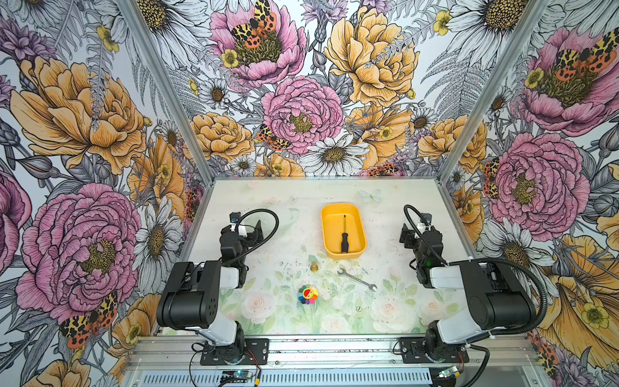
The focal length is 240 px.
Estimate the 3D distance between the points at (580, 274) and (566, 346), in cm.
20.9
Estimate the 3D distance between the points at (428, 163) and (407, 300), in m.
0.686
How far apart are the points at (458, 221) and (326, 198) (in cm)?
62.3
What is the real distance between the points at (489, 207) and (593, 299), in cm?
41.4
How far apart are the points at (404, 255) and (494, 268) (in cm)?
44.0
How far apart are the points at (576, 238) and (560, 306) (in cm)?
20.1
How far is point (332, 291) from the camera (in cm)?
87.6
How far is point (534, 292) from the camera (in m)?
0.760
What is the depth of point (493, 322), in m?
0.450
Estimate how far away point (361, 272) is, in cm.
92.5
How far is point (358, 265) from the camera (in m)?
0.939
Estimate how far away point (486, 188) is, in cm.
96.9
